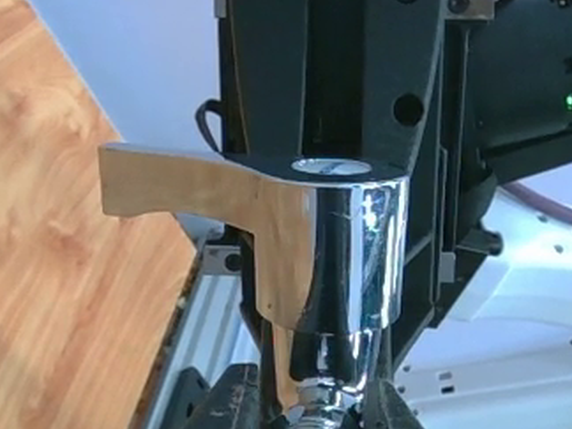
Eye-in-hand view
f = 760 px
[request] Tell me the distance from the viewpoint to pixel <62, 163>.
[reply] ~23.1 inches
[request] Report the depth value at pixel <542, 348>.
[reply] ~18.9 inches
[request] Tell me the distance between pixel <62, 163> and pixel <542, 348>.
[reply] ~14.6 inches
[request] How far from the camera would you say pixel <519, 13> is?
[reply] ~11.3 inches
[request] which one is more distant pixel <308, 80> or pixel <39, 32>
[reply] pixel <39, 32>
[request] camera to pixel <429, 292> distance pls
[reply] ~8.9 inches
